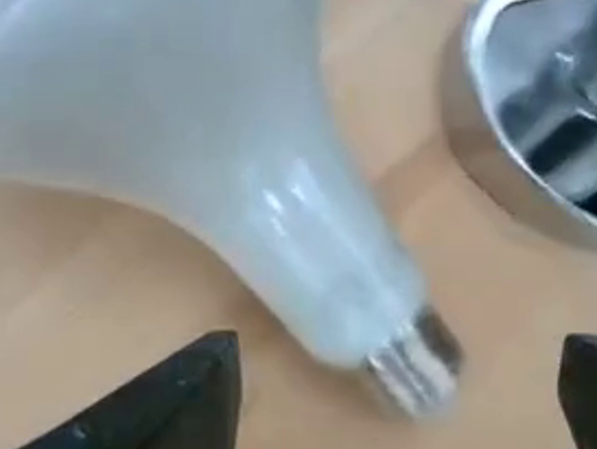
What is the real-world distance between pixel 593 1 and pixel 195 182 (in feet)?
0.486

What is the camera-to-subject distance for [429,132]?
8.00 inches

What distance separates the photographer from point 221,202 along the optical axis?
151mm

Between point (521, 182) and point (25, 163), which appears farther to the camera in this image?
point (521, 182)

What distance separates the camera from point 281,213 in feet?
0.497

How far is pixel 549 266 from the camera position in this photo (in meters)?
0.195

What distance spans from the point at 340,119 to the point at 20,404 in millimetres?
110

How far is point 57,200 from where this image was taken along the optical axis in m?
0.181

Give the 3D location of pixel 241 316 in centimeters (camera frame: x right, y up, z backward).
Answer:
(-1.4, -2.3, -17.8)

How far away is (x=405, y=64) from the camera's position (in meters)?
0.210

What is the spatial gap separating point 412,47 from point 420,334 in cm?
9.3

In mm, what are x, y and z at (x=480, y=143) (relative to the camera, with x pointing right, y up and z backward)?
(52, 23, -202)

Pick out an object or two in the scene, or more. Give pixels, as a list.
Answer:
- lightbulb (158, 86)

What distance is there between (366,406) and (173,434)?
0.103 metres

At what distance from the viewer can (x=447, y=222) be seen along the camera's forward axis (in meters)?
0.195

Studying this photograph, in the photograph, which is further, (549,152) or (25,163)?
(549,152)

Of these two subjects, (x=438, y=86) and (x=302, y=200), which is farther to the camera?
(x=438, y=86)

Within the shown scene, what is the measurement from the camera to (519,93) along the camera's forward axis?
0.206 m
